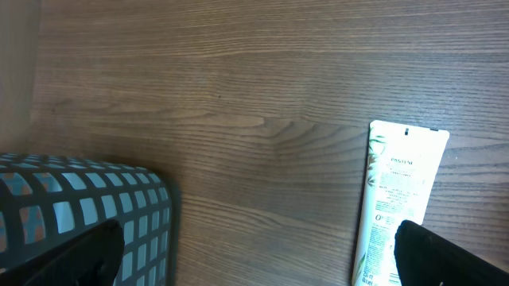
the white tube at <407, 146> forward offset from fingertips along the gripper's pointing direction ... 17.9 cm
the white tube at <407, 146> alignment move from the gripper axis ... 16.6 cm to the right, 5.3 cm down
